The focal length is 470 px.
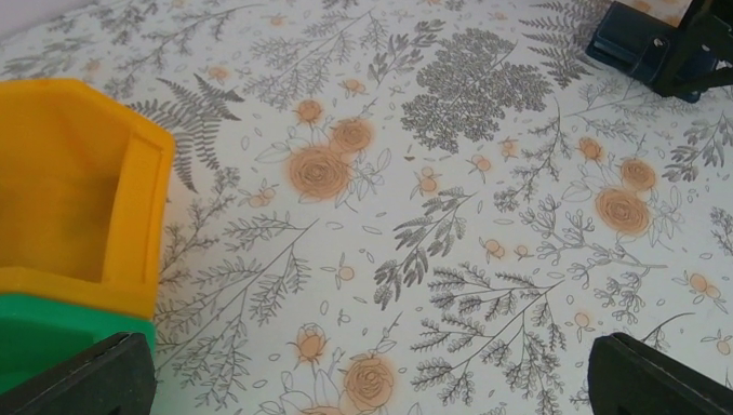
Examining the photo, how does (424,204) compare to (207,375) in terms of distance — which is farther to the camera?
(424,204)

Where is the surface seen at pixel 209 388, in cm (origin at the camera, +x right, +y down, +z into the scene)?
(-8.4, 9.6, 25.0)

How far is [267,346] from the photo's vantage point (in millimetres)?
265

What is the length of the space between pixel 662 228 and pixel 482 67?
18.7cm

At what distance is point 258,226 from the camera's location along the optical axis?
0.301 meters

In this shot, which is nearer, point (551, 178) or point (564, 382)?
point (564, 382)

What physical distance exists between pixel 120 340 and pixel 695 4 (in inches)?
20.72

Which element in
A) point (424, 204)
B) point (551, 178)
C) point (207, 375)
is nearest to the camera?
point (207, 375)

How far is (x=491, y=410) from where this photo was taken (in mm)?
260

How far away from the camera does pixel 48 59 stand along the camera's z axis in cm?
35.3

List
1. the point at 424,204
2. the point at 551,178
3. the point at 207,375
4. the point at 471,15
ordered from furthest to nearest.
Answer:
the point at 471,15
the point at 551,178
the point at 424,204
the point at 207,375

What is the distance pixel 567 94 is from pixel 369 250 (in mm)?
227

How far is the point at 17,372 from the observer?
24.1 cm

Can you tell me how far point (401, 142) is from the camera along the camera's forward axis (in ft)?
1.142

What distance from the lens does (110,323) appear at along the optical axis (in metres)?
0.216

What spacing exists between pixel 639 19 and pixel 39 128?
47.5cm

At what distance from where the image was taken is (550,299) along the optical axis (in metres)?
0.297

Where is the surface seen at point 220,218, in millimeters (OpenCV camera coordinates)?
(-94, 7, 301)

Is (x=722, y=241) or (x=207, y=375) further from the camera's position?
(x=722, y=241)

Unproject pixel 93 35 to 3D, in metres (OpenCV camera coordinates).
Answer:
(-0.222, -0.140, 0.371)

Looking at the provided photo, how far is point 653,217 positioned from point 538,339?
0.137 meters

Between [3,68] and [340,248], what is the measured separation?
292mm

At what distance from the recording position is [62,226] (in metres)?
0.286
